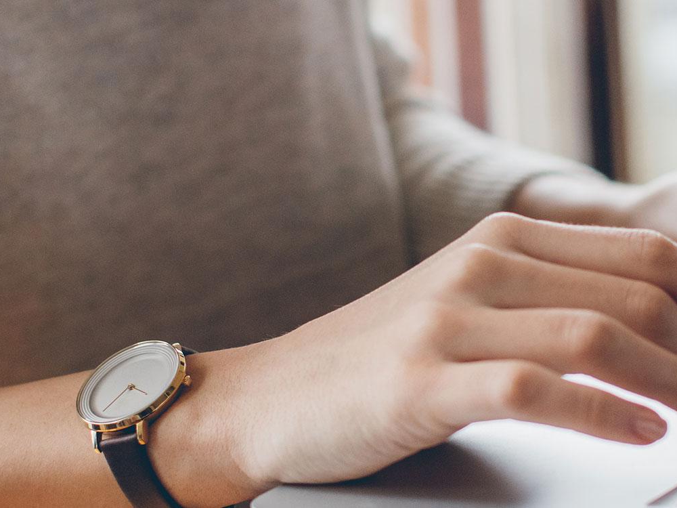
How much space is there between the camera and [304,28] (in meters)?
0.83

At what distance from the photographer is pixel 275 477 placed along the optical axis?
17.6 inches

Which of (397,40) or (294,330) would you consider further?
(397,40)

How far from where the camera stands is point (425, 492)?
415mm

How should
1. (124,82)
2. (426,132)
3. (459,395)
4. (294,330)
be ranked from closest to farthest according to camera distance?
(459,395), (294,330), (124,82), (426,132)

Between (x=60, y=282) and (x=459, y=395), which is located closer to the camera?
(x=459, y=395)

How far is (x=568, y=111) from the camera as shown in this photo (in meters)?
2.14

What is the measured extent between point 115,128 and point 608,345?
1.35 ft

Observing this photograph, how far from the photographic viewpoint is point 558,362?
41cm

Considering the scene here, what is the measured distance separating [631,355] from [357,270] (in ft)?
1.50

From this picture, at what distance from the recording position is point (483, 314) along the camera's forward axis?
42 cm

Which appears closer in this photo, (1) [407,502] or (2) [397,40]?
(1) [407,502]

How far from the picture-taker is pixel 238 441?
1.50ft

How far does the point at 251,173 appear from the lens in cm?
82

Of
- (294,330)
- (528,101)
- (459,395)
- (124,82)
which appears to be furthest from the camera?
(528,101)

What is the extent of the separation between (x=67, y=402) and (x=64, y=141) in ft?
0.85

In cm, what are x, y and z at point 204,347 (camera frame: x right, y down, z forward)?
(-7, 5, 77)

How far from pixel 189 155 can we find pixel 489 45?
4.23ft

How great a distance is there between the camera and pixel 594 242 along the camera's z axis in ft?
1.52

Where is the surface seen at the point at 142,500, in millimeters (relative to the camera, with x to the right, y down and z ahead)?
(-69, 87, 479)

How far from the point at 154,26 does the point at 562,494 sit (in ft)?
1.47

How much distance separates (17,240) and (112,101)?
9cm

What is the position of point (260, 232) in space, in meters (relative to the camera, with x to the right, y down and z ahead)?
(-0.05, -0.01, 0.82)
